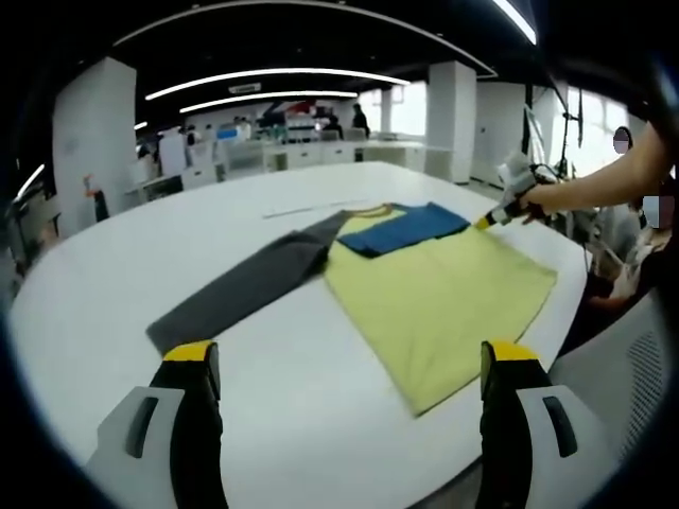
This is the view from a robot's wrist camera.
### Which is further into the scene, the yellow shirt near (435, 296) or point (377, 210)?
Point (377, 210).

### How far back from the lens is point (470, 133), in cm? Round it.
368 centimeters.

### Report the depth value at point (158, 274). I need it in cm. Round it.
31 centimeters.

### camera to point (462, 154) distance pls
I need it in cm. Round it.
381 centimeters.

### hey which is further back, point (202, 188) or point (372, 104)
Point (372, 104).

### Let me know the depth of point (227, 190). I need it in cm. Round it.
78 centimeters.

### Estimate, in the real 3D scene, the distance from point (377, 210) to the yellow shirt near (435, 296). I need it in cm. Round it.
30 centimeters.

